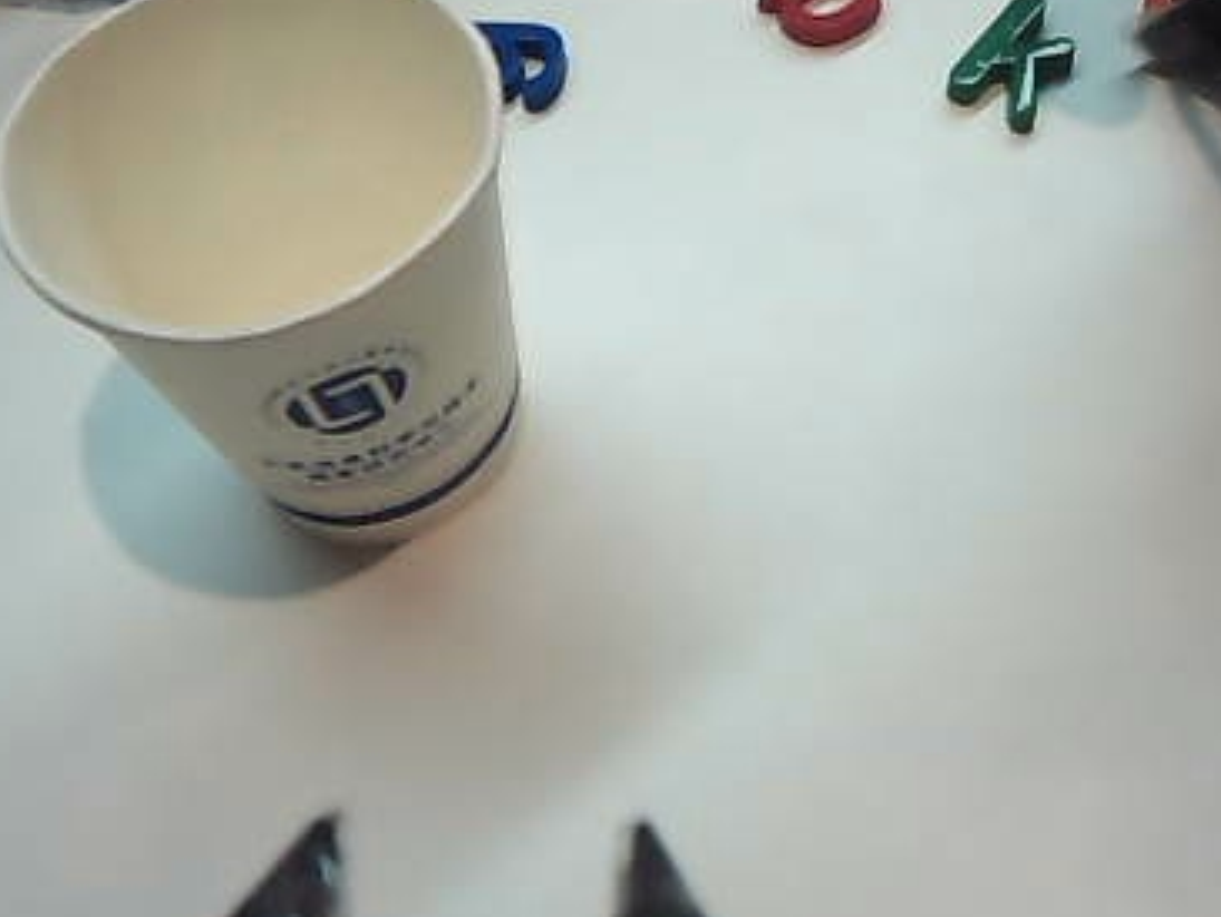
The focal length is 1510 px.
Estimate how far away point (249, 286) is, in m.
0.28
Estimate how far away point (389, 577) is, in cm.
27.1
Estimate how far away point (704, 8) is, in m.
0.34
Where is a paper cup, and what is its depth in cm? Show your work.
Pixel: (245, 179)
Edges: (101, 22), (516, 397)
Span in the image = sqrt((516 - 101)^2 + (397 - 22)^2) = 559 px
True span: about 9.2 cm
Depth = focal length * true span / span in the image = 1510 * 9.2 / 559 = 24.9 cm
